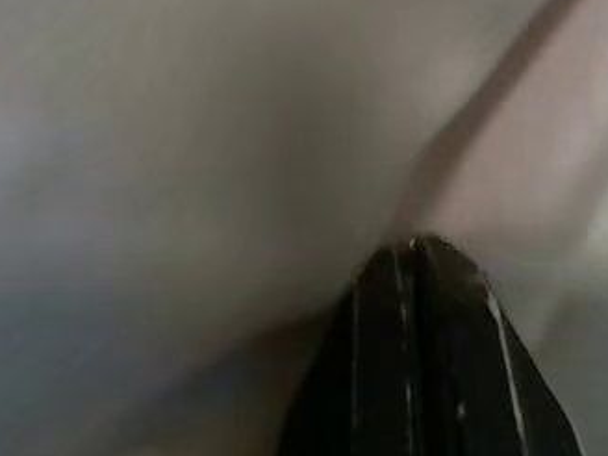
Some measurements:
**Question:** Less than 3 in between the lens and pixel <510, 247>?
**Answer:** no

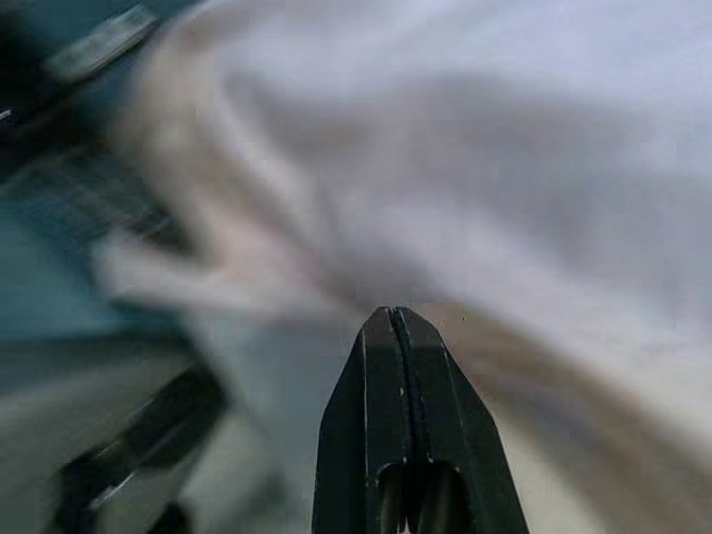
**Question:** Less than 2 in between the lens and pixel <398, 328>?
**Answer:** no

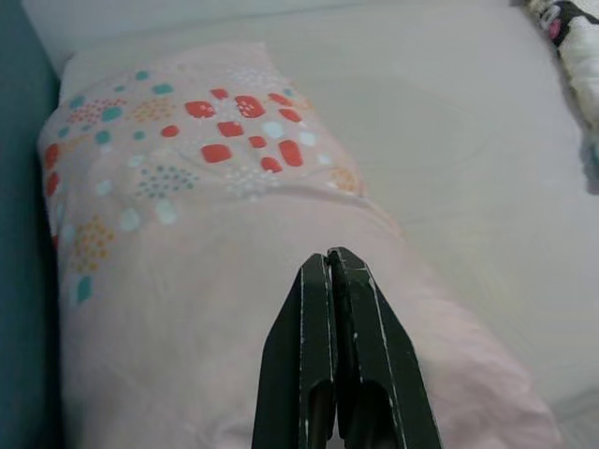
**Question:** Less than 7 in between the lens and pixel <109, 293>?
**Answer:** no

